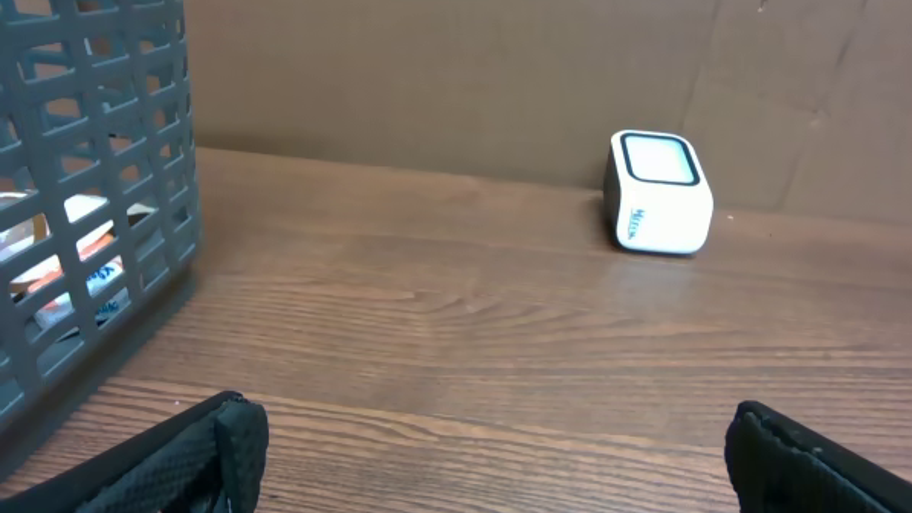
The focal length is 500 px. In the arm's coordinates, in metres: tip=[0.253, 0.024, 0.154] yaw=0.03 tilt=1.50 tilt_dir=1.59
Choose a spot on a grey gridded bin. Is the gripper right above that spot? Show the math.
Grey gridded bin: at (97, 132)
Where the gripper would land: below the image
Error right in the image ~ -0.193 m
Error up in the image ~ 0.170 m
Image right, in the arm's axes = (cos(yaw), sin(yaw)) = (cos(0.03), sin(0.03)) = (1.000, 0.030)
Image up, in the arm's axes = (-sin(yaw), cos(yaw)) = (-0.030, 1.000)
Move = error right * image right + error up * image up = -0.193 * (1.000, 0.030) + 0.170 * (-0.030, 1.000) = (-0.198, 0.164) m
Goal = tip + move = (0.253, 0.024) + (-0.198, 0.164) = (0.055, 0.188) m
Distance to move = sqrt((-0.198)**2 + 0.164**2) = 0.257 m
Lined up (within 0.02 m)? 0.257 >= 0.02, so no
